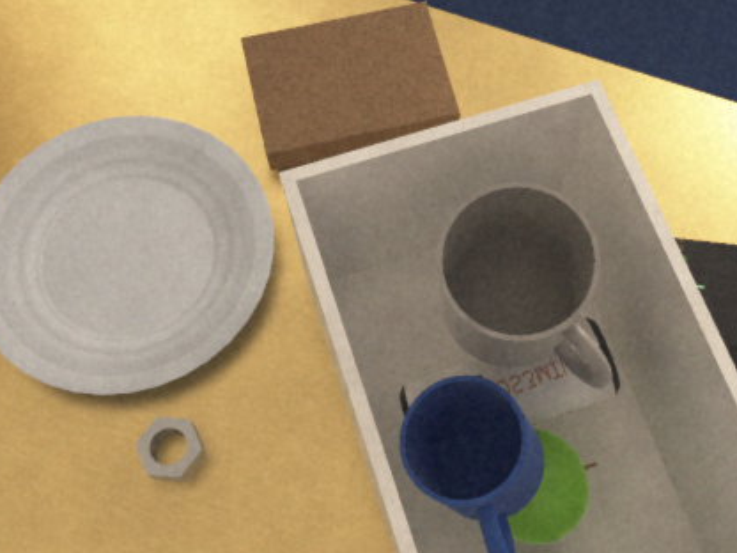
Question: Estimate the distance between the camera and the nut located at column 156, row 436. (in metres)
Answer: Approx. 0.687 meters.

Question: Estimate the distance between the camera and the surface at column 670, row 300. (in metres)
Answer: Approx. 0.570 meters.

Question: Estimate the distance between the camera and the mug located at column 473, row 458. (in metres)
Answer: Approx. 0.605 meters.

